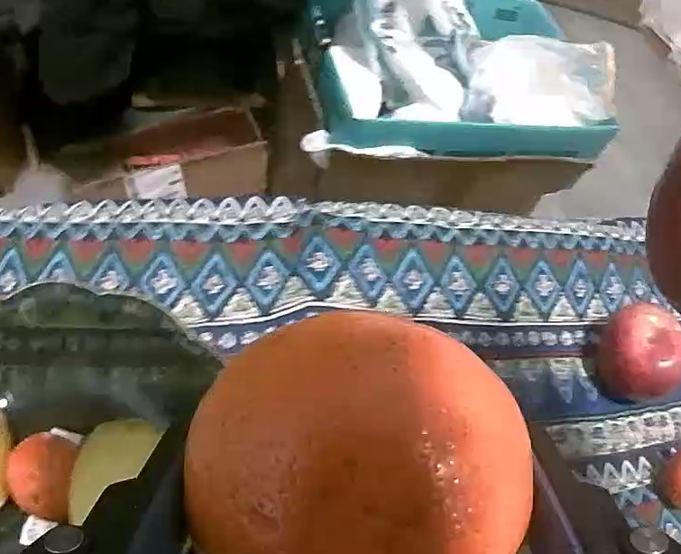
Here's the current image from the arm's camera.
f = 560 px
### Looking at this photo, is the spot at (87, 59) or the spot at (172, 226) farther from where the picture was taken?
the spot at (87, 59)

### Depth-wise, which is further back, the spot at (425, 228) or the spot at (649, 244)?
the spot at (425, 228)

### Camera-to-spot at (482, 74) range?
58cm

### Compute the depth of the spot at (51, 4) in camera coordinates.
41cm

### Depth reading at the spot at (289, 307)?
34cm

